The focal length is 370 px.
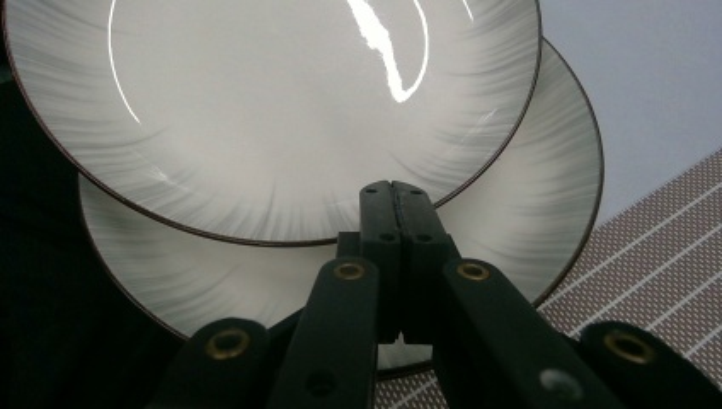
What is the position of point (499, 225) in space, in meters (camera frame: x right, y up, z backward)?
(0.046, -0.007, -0.121)

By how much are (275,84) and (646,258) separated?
0.169 metres

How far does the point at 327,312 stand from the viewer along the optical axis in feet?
0.197

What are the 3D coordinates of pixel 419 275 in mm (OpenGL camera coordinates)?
(12, -15, -78)

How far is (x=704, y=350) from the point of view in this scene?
12.9cm

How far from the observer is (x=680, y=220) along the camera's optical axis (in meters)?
0.154

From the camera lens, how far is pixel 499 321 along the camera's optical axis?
0.057 metres

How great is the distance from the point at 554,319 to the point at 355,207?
0.084 m

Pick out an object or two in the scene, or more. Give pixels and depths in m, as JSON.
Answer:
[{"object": "brown striped mat", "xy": [664, 256], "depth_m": 0.146}]

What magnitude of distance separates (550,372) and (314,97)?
14.2cm

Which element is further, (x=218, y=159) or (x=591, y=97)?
(x=591, y=97)

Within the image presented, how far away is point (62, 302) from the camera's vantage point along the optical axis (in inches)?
7.53

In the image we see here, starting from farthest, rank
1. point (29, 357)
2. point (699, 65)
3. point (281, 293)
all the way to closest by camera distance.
point (699, 65), point (29, 357), point (281, 293)

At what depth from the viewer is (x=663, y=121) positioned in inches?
7.11

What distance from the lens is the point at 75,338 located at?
18.6cm

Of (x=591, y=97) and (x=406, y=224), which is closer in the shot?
(x=406, y=224)

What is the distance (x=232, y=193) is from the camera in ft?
0.477
